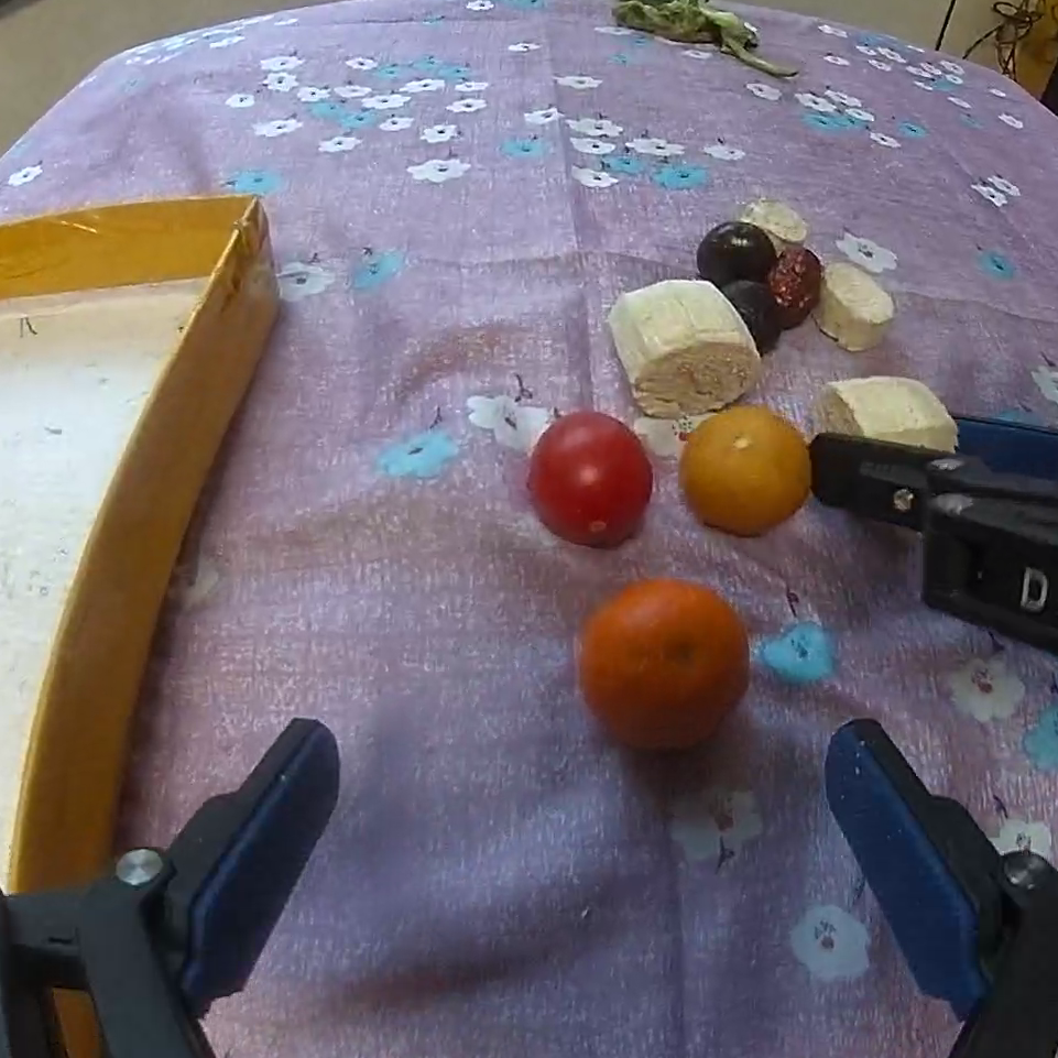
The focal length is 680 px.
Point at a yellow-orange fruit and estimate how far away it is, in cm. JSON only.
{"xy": [743, 469], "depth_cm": 15.8}
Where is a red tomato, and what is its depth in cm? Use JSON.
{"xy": [590, 477], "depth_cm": 15.2}
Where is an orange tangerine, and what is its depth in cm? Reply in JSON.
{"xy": [664, 663], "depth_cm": 12.7}
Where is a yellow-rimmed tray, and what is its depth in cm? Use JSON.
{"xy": [149, 483], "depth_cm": 13.5}
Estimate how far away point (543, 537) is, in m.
0.166
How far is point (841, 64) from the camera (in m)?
0.400
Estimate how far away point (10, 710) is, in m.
0.128
